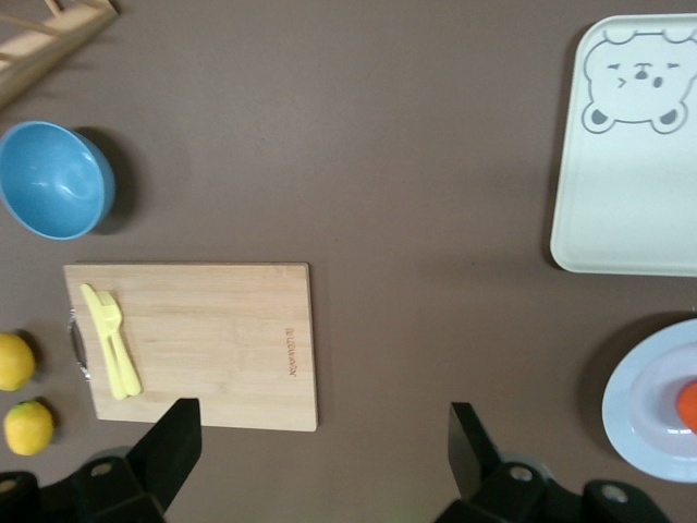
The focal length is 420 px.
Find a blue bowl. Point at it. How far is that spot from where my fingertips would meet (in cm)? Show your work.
Where the fingertips would meet: pixel (325, 425), depth ≈ 16.4 cm
Blue bowl: pixel (57, 179), depth ≈ 52.0 cm
Ahead = object depth − fingertip depth = 52.0 − 16.4 = 35.6 cm
Right of the fingertips ≈ -35.6 cm
Down from the fingertips ≈ -17.0 cm
Distance = √(ahead² + right² + down²) = √(35.6² + (-35.6)² + (-17.0)²) = 53.1 cm
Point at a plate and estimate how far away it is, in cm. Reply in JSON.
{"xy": [645, 427], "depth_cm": 52.4}
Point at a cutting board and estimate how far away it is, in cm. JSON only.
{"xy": [219, 335], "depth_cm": 55.7}
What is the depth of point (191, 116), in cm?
49.7
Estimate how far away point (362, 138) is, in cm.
48.4
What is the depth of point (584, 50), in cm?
43.4
